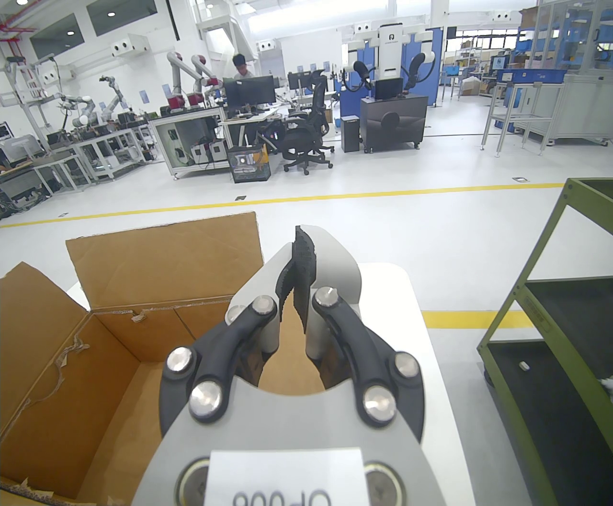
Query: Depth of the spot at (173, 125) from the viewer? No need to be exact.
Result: Depth: 130 in.
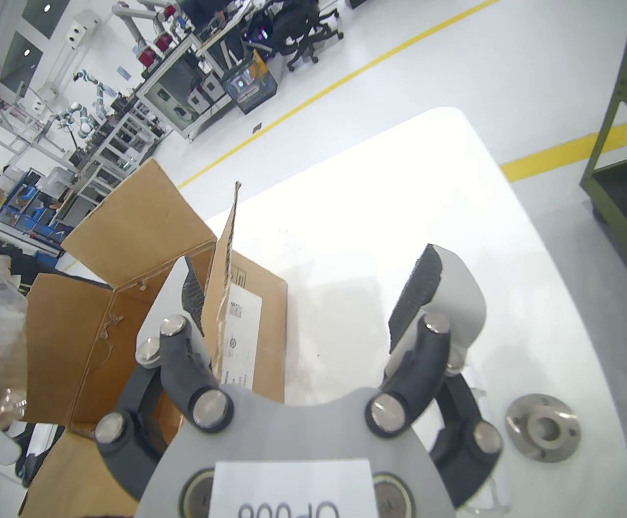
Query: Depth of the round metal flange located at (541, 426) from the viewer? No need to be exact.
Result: Depth: 7 in.
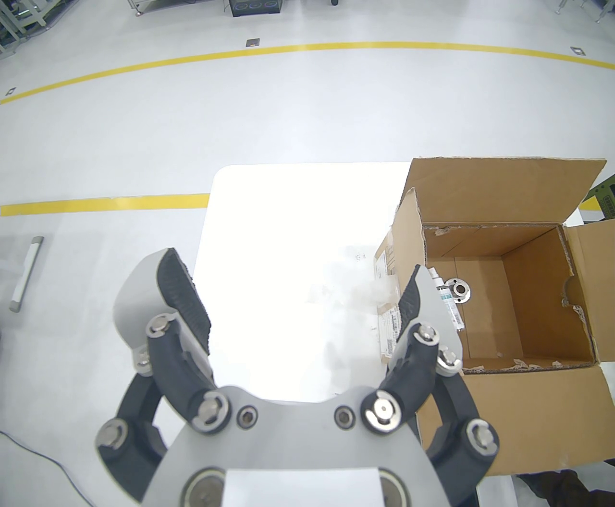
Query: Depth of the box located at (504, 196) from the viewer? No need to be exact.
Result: Depth: 13 in.
